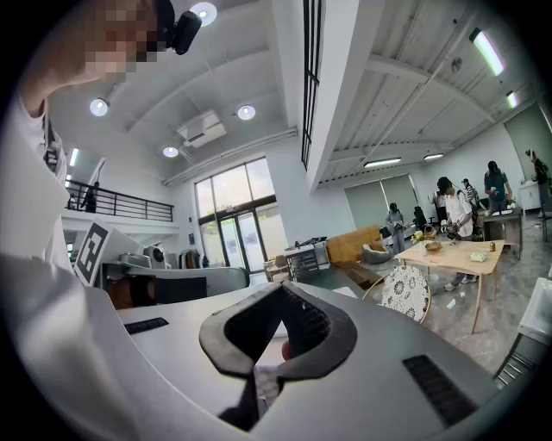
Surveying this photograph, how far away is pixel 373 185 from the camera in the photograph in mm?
4323

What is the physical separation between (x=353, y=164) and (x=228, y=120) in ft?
14.226

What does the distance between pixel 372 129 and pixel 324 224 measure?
10.072 ft

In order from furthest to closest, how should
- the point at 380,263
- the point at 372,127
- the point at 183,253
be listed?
the point at 183,253, the point at 380,263, the point at 372,127

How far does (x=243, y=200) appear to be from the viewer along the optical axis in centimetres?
488.8

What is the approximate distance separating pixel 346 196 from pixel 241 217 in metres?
3.912

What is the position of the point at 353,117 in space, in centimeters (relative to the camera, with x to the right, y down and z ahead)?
(110.4, -154.9, 153.2)

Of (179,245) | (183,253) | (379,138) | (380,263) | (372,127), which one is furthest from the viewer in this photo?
(179,245)

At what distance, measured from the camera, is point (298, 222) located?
4.357m

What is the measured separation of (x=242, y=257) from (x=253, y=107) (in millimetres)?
5304

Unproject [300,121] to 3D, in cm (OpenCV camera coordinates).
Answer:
(61.1, -298.1, 342.7)

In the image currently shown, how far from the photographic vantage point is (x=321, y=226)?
14.067ft

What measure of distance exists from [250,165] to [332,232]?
4.025m

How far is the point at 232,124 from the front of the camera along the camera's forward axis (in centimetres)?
393.9

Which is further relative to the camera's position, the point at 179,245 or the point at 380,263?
the point at 179,245

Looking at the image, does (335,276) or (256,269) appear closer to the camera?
(335,276)

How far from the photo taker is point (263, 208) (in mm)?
4768

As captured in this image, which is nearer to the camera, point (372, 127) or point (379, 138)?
point (372, 127)

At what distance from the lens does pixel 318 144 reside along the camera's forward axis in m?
2.011

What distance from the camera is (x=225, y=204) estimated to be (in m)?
4.946

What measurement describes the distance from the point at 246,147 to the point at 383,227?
5.944m

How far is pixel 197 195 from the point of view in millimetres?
5110

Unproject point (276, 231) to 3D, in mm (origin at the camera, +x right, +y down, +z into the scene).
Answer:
(-147, 436, 4635)
